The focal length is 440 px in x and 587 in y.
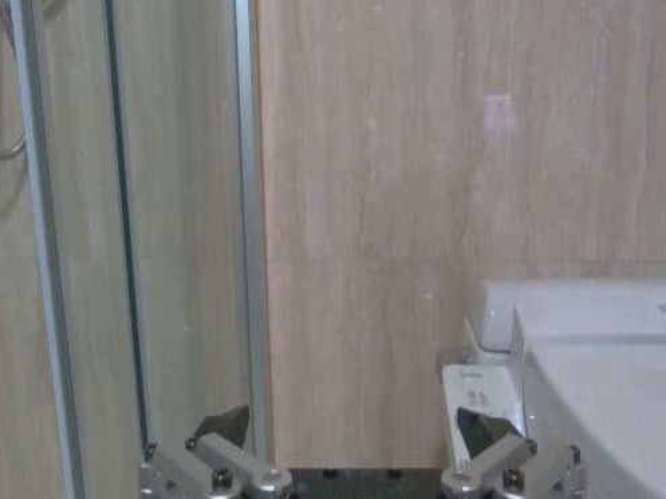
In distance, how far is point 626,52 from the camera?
0.74 m

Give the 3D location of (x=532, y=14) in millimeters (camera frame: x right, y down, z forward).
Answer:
(337, -298, 749)

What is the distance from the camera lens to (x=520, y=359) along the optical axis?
0.55 m

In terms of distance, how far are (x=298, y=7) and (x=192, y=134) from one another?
286mm

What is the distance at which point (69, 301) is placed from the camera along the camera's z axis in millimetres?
397

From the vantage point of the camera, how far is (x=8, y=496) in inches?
36.15

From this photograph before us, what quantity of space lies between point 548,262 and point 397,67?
37.7cm

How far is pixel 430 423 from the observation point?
0.83m

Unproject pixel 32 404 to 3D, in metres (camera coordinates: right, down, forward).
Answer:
(-0.617, 0.240, 0.894)

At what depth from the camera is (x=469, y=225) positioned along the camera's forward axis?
790 mm

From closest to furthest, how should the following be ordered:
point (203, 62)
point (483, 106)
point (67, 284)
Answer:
point (67, 284), point (203, 62), point (483, 106)

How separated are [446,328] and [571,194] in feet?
0.92

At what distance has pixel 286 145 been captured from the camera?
81.7 cm

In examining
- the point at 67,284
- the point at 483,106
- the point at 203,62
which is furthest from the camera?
the point at 483,106

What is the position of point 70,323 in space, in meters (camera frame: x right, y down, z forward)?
(-0.239, 0.051, 0.400)

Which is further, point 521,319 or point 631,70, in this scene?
point 631,70

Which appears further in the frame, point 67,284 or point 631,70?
point 631,70

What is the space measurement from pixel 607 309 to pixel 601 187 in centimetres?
26.8

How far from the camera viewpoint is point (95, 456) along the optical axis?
451mm

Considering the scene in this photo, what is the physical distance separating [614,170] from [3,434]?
1.25 metres

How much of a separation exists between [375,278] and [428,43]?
323 mm

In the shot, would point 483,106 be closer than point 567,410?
No

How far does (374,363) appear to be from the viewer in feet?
2.70
